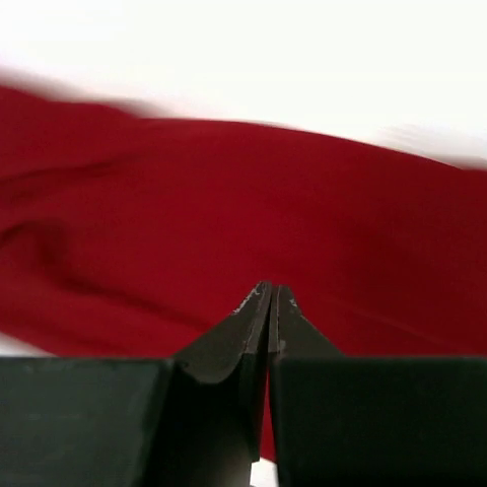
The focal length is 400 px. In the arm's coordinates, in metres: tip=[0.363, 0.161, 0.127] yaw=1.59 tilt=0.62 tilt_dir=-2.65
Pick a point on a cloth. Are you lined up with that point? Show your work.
Cloth: pixel (120, 228)
Spot straight below the gripper: (333, 220)
Gap right in the picture ≈ -0.160 m
Gap up in the picture ≈ -0.021 m
Picture right, in the arm's axes = (cos(yaw), sin(yaw)) = (cos(1.59), sin(1.59)) = (-0.019, 1.000)
Picture up, in the arm's axes = (-sin(yaw), cos(yaw)) = (-1.000, -0.019)
Move = gap right × picture right + gap up × picture up = -0.160 × (-0.019, 1.000) + (-0.021) × (-1.000, -0.019) = (0.024, -0.160) m
Goal = tip + move = (0.363, 0.161) + (0.024, -0.160) = (0.387, 0.001) m
Length of the move = √(0.024² + (-0.160)²) = 0.162 m
Lined up (within 0.02 m)? 0.162 ≥ 0.02, so no
